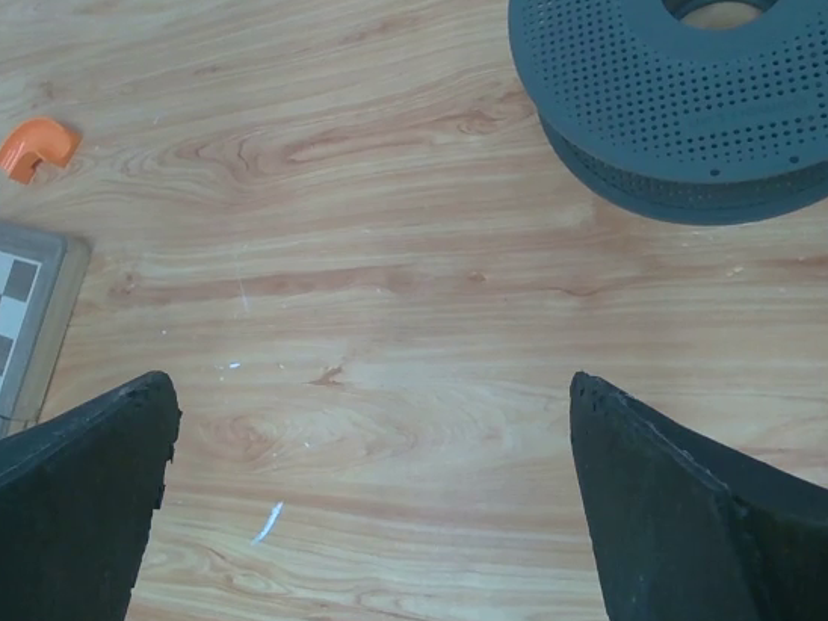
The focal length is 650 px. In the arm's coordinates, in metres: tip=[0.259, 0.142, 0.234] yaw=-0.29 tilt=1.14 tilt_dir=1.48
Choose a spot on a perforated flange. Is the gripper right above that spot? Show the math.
Perforated flange: pixel (715, 126)
Going straight down, the gripper lands at: (548, 428)
Gap right in the picture ≈ 0.091 m
Gap up in the picture ≈ 0.123 m
Picture right, in the arm's axes = (cos(yaw), sin(yaw)) = (cos(-0.29), sin(-0.29)) = (0.958, -0.286)
Picture up, in the arm's axes = (-sin(yaw), cos(yaw)) = (0.286, 0.958)
Move = gap right × picture right + gap up × picture up = 0.091 × (0.958, -0.286) + 0.123 × (0.286, 0.958) = (0.122, 0.092) m
Goal = tip + move = (0.259, 0.142) + (0.122, 0.092) = (0.381, 0.234) m
Length of the move = √(0.122² + 0.092²) = 0.153 m
Lined up (within 0.02 m)? 0.153 ≥ 0.02, so no
